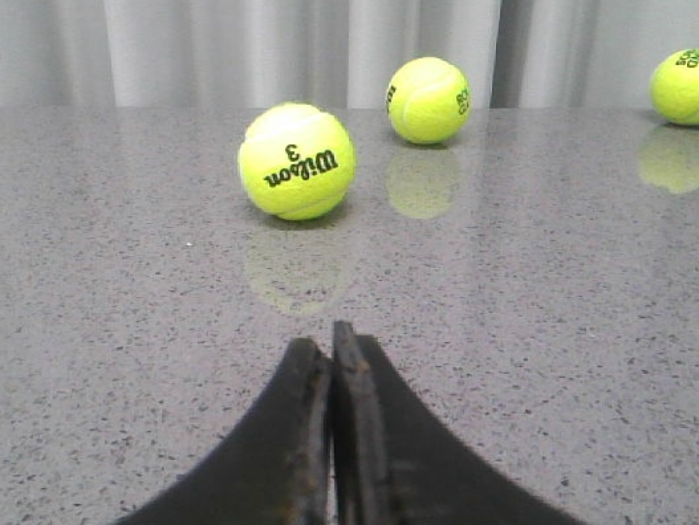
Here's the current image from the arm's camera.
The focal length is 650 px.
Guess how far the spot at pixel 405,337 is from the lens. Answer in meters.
0.280
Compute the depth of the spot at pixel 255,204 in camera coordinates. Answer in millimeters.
412
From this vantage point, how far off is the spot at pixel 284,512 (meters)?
0.065
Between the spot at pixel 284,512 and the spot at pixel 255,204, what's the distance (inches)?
14.0
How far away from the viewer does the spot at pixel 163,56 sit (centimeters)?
62.6
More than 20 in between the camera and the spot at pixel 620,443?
No.
